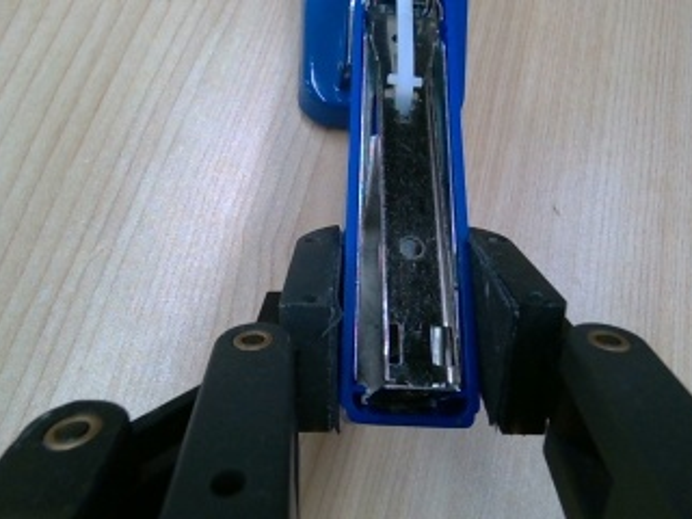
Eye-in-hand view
- Checking: how far is point (684, 256) from my camera right now in millimetres?
- 144mm
- Looking at this photo, what's the depth of point (126, 111) in millimetres?
- 136mm
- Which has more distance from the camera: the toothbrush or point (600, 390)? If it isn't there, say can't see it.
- can't see it
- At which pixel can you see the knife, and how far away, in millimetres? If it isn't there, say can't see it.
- can't see it
- is the opened blue stapler nearer to camera compared to point (587, 83)
True or false? If it isn't there, say can't see it.
- True
